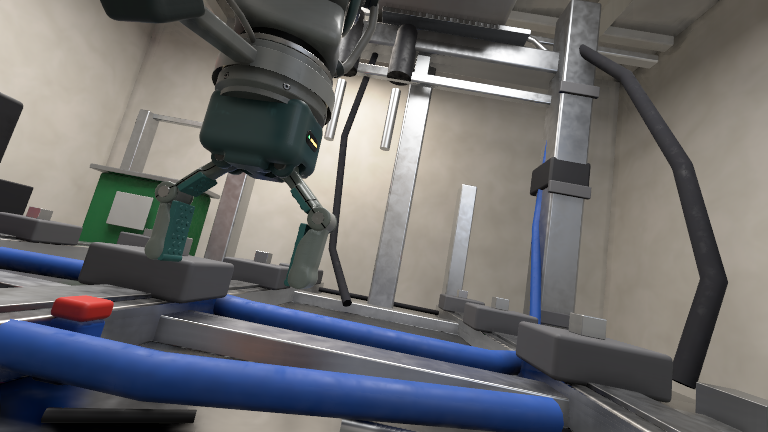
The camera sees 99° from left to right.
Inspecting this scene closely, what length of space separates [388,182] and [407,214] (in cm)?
162.4

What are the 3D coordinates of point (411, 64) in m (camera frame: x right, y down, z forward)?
(0.197, -1.084, 2.351)

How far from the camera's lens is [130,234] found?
219.3cm

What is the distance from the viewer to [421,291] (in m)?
3.68

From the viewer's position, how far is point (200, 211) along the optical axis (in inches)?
111.51

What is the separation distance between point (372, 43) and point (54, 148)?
3472mm

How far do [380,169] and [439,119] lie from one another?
966 millimetres

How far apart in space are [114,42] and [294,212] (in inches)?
111.98

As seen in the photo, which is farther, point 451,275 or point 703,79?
point 703,79

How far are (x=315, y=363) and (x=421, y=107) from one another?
2.14 meters

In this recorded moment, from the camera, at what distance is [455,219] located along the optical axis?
271.2 cm

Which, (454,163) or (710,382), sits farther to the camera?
(454,163)

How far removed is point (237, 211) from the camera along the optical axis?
249.0 cm

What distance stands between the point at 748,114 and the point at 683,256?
3.798ft

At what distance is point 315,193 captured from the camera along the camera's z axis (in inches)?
153.15

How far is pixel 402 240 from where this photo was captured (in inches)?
90.61

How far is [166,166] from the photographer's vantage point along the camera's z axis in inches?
156.01

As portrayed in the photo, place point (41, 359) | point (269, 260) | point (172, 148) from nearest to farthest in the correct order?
1. point (41, 359)
2. point (269, 260)
3. point (172, 148)

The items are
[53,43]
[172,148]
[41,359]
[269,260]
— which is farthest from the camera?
[172,148]

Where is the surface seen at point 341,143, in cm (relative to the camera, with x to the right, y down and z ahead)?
(-29.7, -50.6, 229.6)

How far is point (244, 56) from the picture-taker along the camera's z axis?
15.9 cm

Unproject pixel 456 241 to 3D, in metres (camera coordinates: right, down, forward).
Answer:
(0.580, 0.204, 2.627)

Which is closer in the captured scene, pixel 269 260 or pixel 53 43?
pixel 269 260
